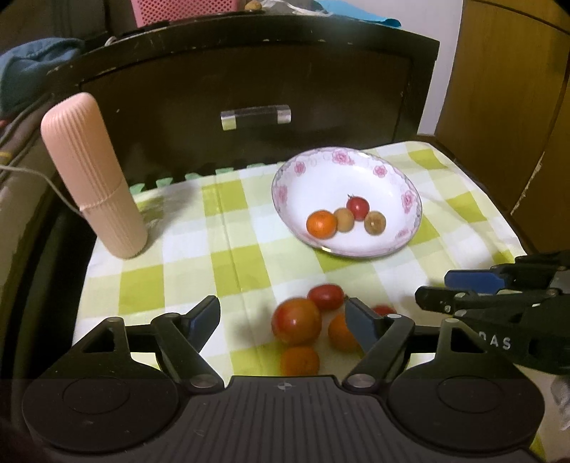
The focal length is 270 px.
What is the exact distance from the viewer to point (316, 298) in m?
0.237

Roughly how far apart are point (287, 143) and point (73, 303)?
1.173 feet

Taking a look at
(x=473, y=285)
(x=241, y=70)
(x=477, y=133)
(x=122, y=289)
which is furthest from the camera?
(x=477, y=133)

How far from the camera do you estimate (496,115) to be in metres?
0.549

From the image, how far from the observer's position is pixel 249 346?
22.5 centimetres

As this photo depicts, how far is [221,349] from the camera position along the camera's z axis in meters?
0.222

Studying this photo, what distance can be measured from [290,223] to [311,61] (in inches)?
8.24

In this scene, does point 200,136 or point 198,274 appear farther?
point 200,136

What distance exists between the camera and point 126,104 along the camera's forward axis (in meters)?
0.262

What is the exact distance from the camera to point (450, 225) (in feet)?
1.016

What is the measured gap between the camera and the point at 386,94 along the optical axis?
0.331 meters

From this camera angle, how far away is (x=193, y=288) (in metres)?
0.259

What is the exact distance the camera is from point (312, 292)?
24.2cm

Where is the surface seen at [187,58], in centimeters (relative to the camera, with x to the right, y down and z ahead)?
(-11.3, -21.4, 24.3)

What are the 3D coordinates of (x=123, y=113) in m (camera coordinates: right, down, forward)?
(-0.209, -0.166, 0.269)

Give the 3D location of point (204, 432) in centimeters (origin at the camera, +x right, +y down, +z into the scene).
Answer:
(-1.7, 4.0, 4.3)

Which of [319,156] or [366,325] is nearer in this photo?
[366,325]

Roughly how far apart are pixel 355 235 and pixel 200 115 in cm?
24.6

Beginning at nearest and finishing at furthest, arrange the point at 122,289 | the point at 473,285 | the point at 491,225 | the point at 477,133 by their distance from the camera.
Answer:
1. the point at 473,285
2. the point at 122,289
3. the point at 491,225
4. the point at 477,133

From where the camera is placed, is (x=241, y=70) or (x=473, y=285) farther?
(x=241, y=70)

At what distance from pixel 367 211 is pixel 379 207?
0.127ft

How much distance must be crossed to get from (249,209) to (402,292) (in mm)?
206

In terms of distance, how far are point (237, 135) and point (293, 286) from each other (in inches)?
8.59
